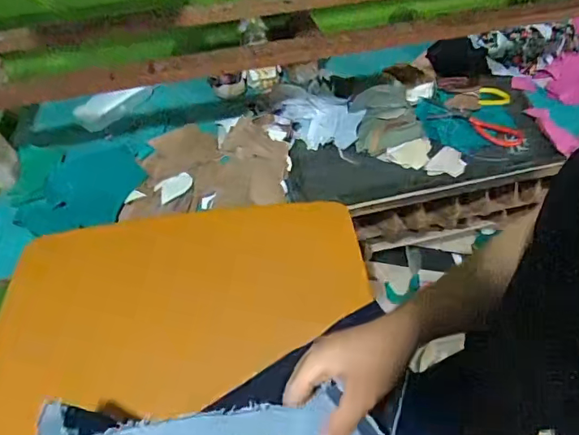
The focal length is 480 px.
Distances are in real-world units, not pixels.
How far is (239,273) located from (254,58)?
1.062 feet

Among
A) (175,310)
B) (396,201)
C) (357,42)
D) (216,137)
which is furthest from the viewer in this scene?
(216,137)

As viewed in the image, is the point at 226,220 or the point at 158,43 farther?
the point at 158,43

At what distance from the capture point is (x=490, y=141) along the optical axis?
2.918ft

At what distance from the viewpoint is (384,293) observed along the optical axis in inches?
57.68

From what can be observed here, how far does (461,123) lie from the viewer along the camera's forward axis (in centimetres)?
91.1

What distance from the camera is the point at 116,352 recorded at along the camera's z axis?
63.1 centimetres

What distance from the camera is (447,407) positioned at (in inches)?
16.64

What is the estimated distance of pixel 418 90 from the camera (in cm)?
94.1

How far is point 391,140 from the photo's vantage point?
91.8 cm

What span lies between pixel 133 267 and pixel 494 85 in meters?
0.78

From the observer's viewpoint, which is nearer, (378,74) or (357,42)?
(357,42)

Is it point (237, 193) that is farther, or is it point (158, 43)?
point (158, 43)

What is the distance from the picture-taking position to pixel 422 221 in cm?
110.7

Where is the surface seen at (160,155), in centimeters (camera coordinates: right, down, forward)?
(-24.2, -12.2, 97.3)

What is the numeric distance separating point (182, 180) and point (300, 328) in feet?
1.26

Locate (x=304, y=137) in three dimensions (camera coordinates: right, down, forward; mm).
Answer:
(34, -159, 953)

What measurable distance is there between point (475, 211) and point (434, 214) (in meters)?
0.12

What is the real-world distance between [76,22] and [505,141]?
2.908ft

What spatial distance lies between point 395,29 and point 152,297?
53.4 centimetres

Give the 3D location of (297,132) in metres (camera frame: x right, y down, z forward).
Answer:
(0.020, -0.170, 0.957)

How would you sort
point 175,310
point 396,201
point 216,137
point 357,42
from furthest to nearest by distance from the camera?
point 216,137 → point 396,201 → point 357,42 → point 175,310

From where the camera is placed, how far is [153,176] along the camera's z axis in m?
0.96
